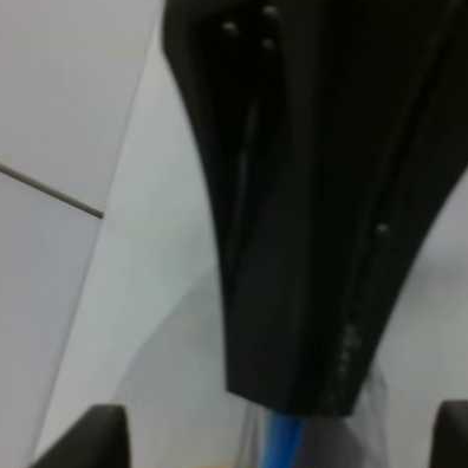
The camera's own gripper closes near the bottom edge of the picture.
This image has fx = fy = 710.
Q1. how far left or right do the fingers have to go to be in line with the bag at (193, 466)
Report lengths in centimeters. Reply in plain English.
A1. The left/right displacement of the bag at (193, 466) relative to the tool tip is 4.0 centimeters to the left.

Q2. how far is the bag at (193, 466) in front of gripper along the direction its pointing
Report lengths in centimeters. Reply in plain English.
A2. Along the tool axis, the bag at (193, 466) sits beyond the tool tip by 21.0 centimeters.

